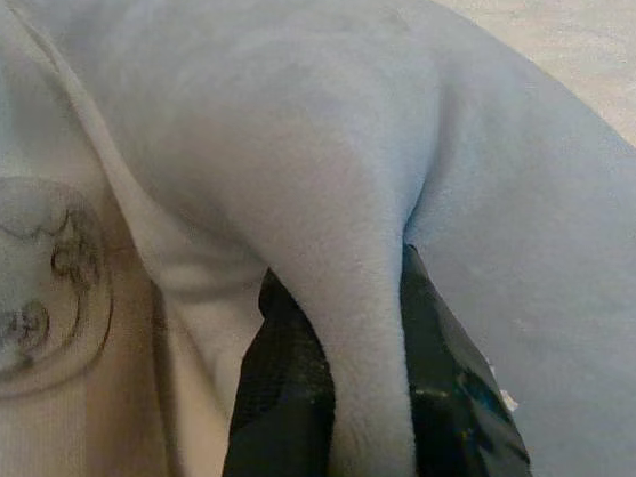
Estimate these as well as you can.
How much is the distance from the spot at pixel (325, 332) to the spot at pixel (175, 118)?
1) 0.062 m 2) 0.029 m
1

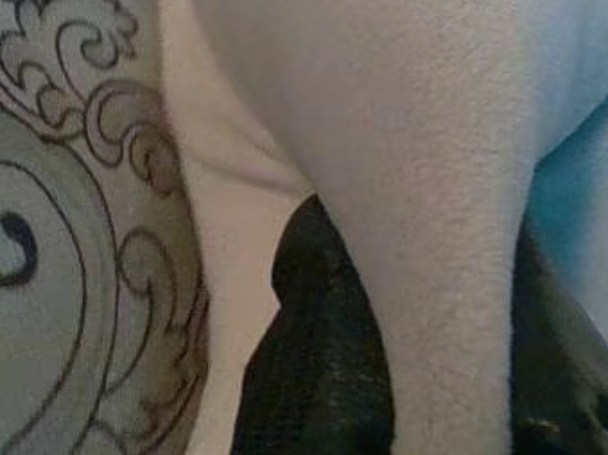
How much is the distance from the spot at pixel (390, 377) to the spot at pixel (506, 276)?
0.013 m

